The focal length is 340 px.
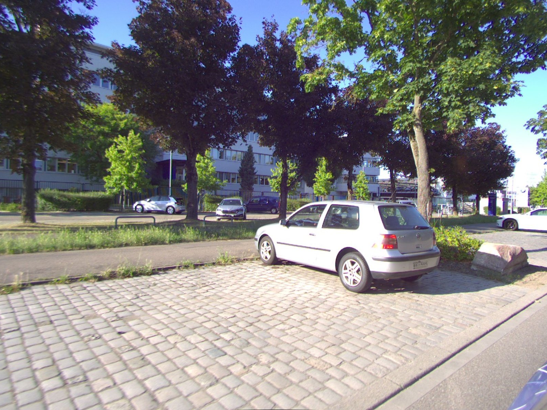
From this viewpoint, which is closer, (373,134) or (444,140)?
(373,134)

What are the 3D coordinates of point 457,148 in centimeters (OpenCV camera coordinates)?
(1700, -505, 3109)

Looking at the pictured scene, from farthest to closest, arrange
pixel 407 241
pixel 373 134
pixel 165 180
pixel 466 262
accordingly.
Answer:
pixel 165 180 → pixel 373 134 → pixel 466 262 → pixel 407 241

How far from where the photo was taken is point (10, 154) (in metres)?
12.5

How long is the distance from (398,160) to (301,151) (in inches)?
475

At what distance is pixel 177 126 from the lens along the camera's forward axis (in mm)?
15517

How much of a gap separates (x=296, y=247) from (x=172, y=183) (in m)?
37.3

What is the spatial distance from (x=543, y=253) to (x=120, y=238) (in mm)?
12662

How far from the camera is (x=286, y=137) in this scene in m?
20.7

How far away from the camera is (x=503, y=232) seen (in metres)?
17.3

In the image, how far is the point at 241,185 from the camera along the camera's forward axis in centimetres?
5382

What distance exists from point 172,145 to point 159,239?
420 inches

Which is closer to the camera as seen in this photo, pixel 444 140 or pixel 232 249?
pixel 232 249

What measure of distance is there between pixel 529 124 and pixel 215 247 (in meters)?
32.2

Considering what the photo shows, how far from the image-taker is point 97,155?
37.6m

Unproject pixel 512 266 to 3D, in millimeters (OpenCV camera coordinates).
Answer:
(5237, 1290, 7388)

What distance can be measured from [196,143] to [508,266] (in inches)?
533

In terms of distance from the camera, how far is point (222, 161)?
54.8 meters

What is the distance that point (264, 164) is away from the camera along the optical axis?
197ft

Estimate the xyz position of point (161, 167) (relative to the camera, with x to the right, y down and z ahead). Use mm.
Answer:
(-15859, -5064, 48382)

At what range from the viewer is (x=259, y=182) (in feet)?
197

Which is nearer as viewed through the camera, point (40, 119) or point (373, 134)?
point (40, 119)

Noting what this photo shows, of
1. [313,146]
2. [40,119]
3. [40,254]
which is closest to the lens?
[40,254]
